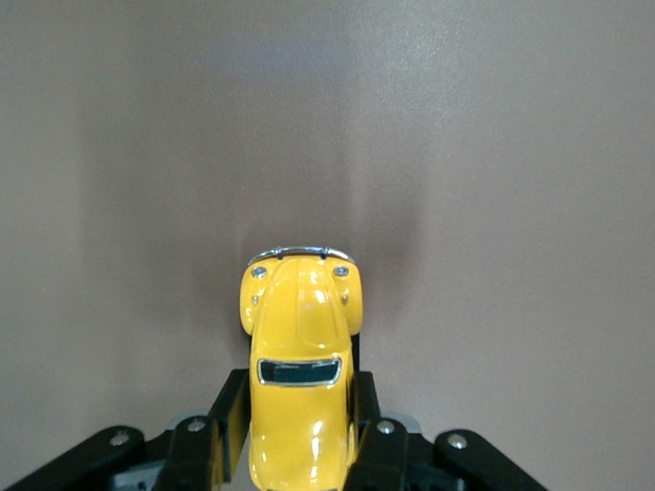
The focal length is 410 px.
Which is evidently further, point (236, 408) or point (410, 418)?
point (410, 418)

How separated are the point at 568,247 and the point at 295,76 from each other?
0.424 feet

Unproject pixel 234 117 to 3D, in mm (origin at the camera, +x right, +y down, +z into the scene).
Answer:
(-36, -50, 157)

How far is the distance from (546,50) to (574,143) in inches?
1.49

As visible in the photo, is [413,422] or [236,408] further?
[413,422]

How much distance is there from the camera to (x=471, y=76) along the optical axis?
156 mm

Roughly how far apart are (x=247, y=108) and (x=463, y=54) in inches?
3.38

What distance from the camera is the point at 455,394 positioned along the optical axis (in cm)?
17.2

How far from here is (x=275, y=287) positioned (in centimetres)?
14.2

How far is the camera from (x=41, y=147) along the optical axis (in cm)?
15.8

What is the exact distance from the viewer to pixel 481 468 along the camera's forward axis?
0.318ft

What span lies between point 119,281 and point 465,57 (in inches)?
6.44

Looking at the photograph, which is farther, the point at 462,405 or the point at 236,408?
the point at 462,405

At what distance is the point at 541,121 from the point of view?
0.518ft

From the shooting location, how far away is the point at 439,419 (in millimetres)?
173

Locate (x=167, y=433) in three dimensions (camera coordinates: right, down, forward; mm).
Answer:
(-49, 58, 124)

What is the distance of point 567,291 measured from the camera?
16.6cm

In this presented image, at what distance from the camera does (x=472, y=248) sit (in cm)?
16.4

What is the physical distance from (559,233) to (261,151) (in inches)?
4.90

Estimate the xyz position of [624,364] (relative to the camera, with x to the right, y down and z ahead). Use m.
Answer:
(0.126, 0.051, 0.169)

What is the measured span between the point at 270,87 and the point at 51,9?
86mm
